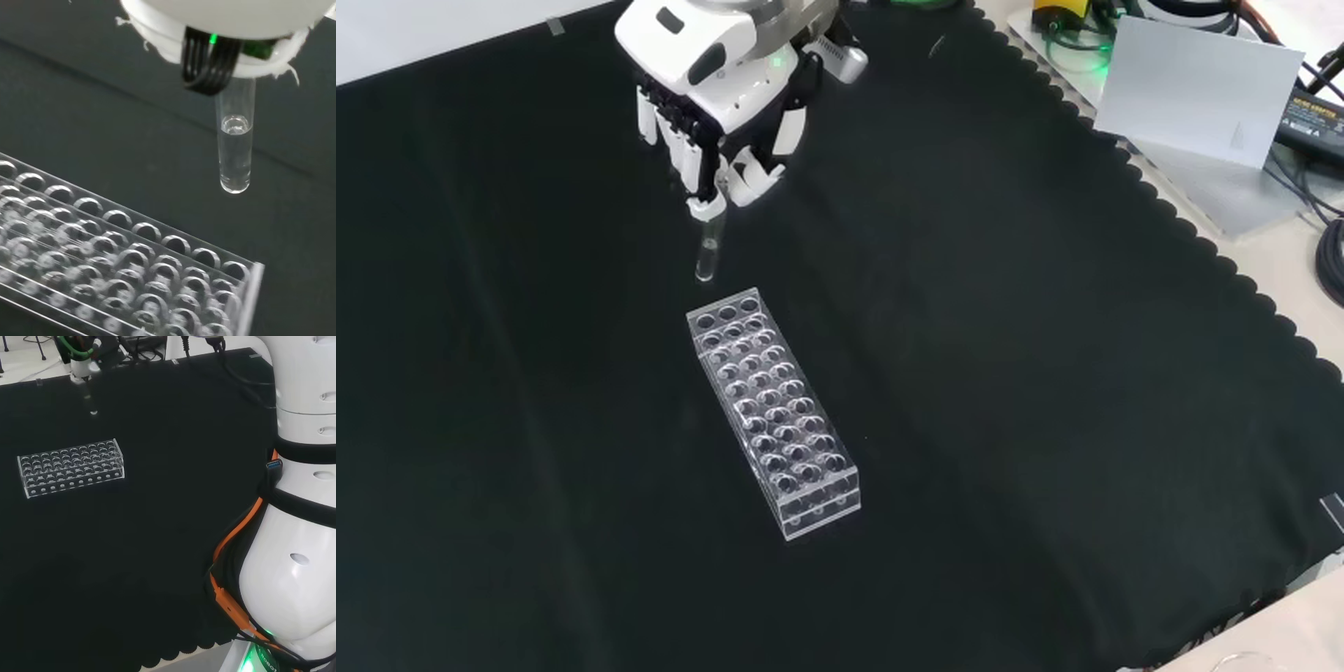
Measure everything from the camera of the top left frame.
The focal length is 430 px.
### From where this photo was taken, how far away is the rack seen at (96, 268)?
36.7 cm or so.

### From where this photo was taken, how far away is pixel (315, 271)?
40.3 cm or so.

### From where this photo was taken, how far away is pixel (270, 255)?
40.4 cm or so.

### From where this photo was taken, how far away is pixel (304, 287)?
39.1 cm or so.

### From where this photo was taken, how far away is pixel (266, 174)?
46.6 cm or so.

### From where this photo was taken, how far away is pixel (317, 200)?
45.5 cm or so.

